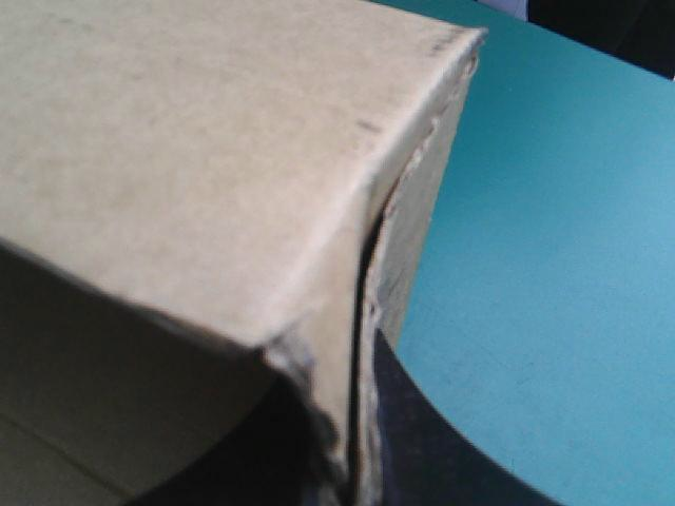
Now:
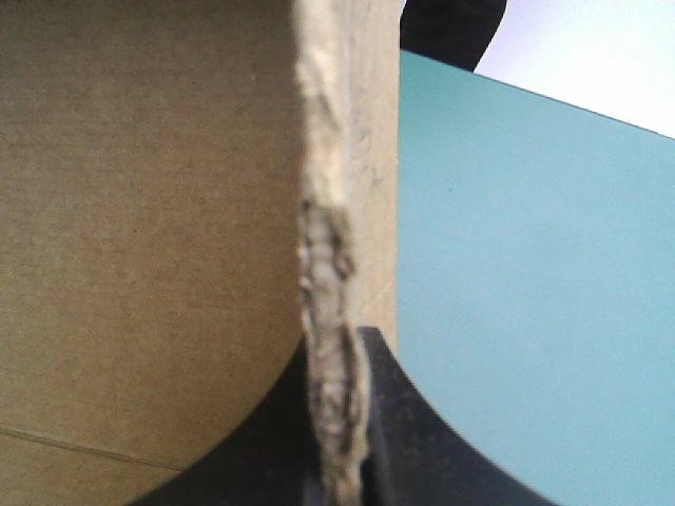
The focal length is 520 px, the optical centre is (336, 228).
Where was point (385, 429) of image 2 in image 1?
on the gripper
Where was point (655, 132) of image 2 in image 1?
out of view
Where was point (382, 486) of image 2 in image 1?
on the gripper
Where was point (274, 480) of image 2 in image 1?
on the gripper
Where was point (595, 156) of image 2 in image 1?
out of view
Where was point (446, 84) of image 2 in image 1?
out of view
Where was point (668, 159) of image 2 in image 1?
out of view
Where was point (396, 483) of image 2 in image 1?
on the gripper
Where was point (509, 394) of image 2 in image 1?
out of view
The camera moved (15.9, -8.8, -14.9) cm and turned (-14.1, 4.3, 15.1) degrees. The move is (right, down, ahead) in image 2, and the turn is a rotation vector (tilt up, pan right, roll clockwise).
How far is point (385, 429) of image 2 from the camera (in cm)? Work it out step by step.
Match in image 1: it moves with the camera, so can't triangulate
Depth: about 7.8 cm
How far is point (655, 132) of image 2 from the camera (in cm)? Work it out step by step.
Match in image 1: out of view, so can't triangulate
Depth: about 50.4 cm
